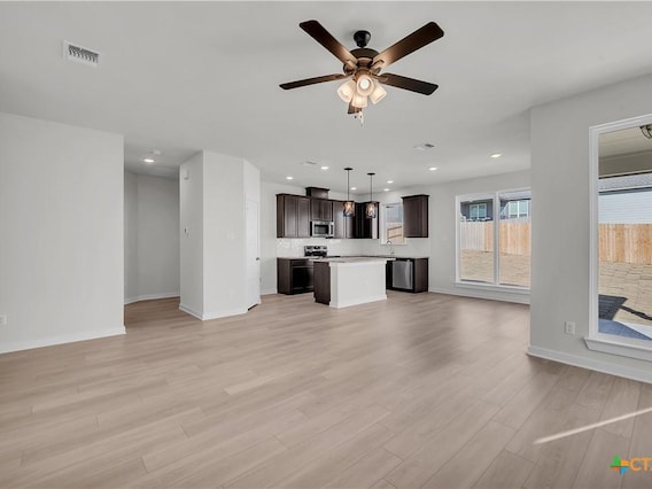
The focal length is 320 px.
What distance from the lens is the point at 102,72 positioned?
9.23 ft

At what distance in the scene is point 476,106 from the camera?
3.34 m

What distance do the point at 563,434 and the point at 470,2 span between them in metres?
2.79

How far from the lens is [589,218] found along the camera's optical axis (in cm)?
299

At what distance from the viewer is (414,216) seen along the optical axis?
8105 millimetres

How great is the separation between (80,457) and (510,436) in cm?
261

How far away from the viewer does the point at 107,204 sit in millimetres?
4358

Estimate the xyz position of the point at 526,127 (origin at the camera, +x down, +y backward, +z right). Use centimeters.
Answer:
(-150, -395, 259)

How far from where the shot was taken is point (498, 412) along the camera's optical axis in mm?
2250

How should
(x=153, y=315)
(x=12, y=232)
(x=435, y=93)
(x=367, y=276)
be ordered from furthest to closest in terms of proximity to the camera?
(x=367, y=276) > (x=153, y=315) > (x=12, y=232) > (x=435, y=93)

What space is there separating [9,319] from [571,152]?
6.42m

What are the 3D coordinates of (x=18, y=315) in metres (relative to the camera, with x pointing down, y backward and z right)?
(0.82, -3.82, -3.55)

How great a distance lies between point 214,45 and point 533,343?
4.18 m

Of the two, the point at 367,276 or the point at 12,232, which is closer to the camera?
the point at 12,232

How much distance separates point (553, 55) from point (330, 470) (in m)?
3.33

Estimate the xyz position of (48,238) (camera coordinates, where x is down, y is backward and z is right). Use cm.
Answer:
(-7, -400, -337)

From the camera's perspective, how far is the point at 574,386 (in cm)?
263

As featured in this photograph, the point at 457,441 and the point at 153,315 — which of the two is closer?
the point at 457,441

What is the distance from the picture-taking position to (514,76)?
273 centimetres

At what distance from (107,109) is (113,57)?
4.05ft

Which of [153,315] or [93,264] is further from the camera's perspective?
[153,315]

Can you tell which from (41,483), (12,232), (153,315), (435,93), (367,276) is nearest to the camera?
(41,483)

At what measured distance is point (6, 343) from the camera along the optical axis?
3.76m
